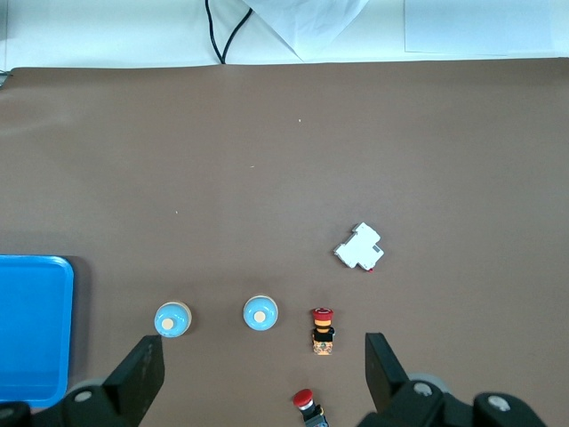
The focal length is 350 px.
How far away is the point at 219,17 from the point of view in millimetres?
674

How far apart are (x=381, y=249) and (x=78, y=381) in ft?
2.017

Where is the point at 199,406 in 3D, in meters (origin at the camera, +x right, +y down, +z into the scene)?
(-0.161, 0.355, 0.630)

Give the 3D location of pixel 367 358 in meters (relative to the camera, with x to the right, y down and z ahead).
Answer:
(0.034, 0.060, 0.144)

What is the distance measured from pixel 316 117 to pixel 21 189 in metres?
0.579

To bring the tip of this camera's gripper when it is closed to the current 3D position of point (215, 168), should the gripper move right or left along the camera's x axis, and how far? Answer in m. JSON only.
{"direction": "left", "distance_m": 0.125}

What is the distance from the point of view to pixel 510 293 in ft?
2.130

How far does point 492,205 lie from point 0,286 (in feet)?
3.094

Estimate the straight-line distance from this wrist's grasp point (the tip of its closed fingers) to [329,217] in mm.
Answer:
503

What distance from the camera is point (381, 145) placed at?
26.16 inches

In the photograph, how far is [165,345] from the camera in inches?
25.06

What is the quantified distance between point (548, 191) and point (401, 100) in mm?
336

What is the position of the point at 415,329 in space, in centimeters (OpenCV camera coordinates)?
(24.2, 21.5, 64.3)

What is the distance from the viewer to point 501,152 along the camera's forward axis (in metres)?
0.666

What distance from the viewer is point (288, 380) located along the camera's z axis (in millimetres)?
635

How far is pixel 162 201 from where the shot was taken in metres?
0.652

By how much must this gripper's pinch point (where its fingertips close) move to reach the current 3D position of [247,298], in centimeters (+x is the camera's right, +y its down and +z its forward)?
(-6.2, 9.7, 48.0)

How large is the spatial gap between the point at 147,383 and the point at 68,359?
606mm

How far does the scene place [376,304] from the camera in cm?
64.5

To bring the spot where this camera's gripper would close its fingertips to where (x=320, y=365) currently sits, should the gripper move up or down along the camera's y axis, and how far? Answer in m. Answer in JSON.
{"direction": "down", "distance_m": 0.220}

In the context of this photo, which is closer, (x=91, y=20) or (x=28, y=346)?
(x=28, y=346)

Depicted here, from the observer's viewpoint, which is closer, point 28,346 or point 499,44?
point 28,346

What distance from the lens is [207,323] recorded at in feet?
2.101

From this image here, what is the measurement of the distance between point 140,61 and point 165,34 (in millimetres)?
74
